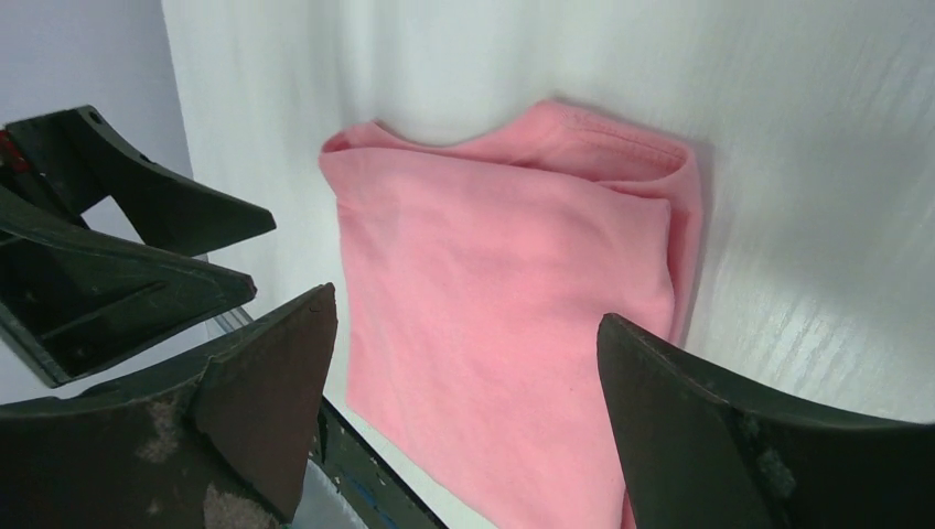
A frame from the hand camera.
Question: You're trying to reach the pink cloth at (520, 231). Move left or right?
Answer: right

Question: how far in front of the tool tip is the pink cloth, along the approach
I need it in cm.
Answer: 6.5

